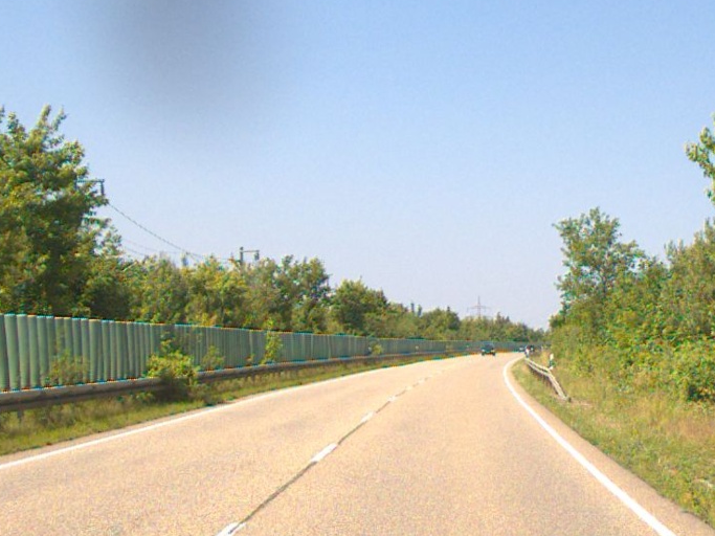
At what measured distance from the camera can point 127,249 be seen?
166ft

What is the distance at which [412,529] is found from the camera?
560 inches

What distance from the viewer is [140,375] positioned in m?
39.4

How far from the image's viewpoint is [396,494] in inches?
693

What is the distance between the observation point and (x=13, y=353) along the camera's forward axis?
93.9ft

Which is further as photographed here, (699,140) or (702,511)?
(699,140)

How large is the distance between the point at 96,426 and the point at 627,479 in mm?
12469

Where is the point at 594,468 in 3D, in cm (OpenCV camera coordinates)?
(309, 249, 2181)

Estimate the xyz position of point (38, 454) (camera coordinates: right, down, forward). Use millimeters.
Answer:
(-4241, 2377, 22827)

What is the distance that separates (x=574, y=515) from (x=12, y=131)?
1146 inches

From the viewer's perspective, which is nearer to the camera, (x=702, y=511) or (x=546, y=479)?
(x=702, y=511)

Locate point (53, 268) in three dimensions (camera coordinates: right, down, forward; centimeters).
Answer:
(-752, 4, 4271)

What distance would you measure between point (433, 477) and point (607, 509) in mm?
3906

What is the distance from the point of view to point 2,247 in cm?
3696

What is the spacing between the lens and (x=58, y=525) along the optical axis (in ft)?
46.5

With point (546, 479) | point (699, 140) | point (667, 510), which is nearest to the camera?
point (667, 510)

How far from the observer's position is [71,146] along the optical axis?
43.1 meters

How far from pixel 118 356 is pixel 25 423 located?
27.2 feet

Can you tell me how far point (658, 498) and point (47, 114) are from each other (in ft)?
90.3

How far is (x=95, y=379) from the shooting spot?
114 feet

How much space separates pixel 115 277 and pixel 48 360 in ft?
65.5

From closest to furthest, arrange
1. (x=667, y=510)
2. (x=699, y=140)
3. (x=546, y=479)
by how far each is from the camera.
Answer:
(x=667, y=510), (x=546, y=479), (x=699, y=140)
